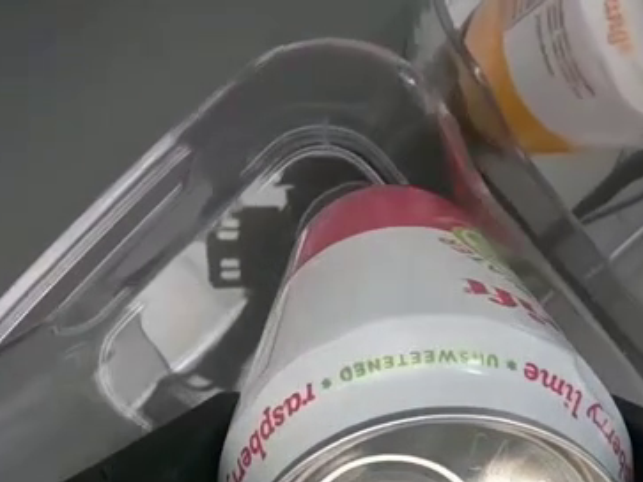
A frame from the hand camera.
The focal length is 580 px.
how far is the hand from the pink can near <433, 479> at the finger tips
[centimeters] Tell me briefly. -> Something like 2.8 cm.
